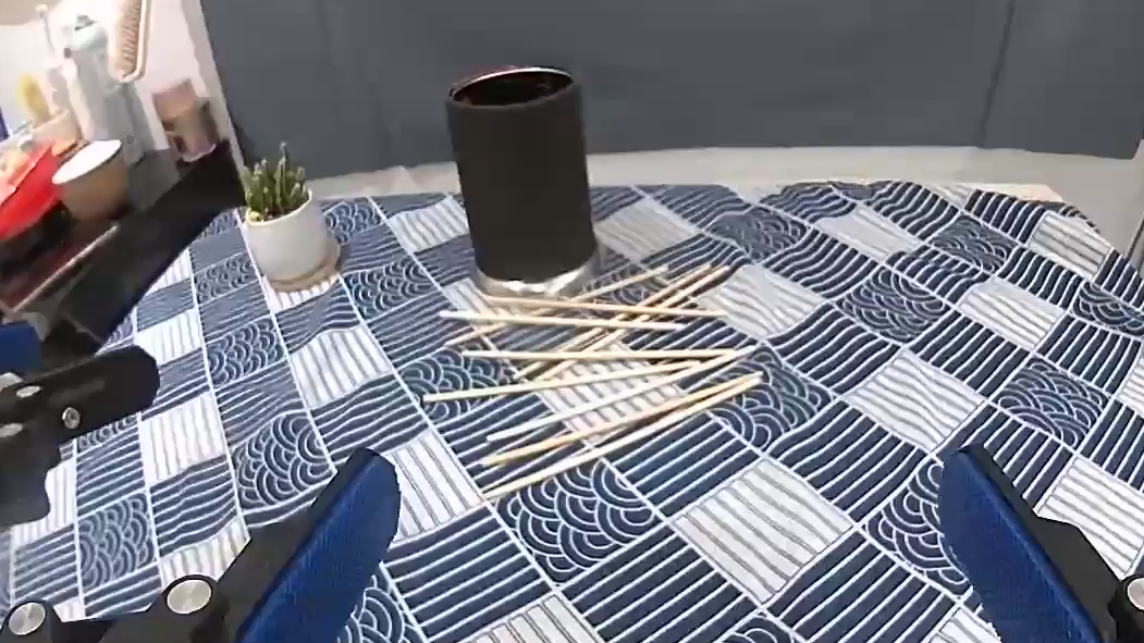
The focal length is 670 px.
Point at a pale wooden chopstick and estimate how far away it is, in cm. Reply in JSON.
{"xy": [718, 390], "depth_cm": 43.1}
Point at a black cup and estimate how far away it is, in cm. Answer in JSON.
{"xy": [513, 120], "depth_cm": 45.9}
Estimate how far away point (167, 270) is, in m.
0.609
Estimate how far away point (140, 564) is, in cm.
30.3
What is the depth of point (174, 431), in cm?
40.3
